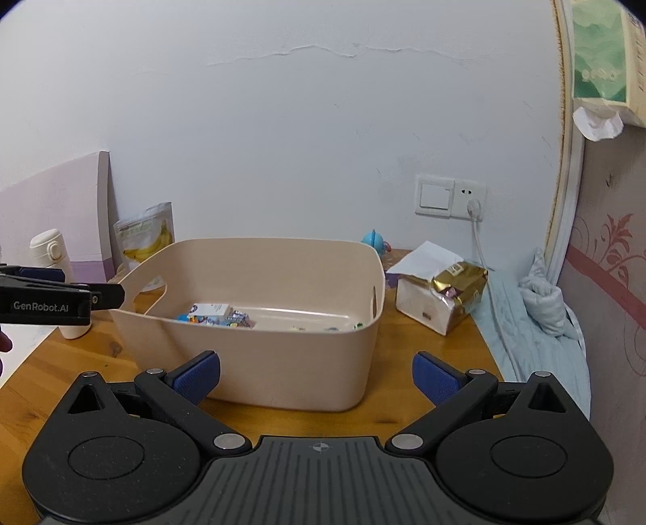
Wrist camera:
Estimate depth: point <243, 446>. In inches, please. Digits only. 2.2
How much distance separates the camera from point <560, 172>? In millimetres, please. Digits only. 542
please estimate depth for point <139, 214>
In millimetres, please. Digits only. 471
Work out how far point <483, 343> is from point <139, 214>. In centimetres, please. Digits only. 60.9
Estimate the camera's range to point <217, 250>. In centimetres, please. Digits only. 42.6
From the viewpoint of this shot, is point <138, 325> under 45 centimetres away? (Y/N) Y.
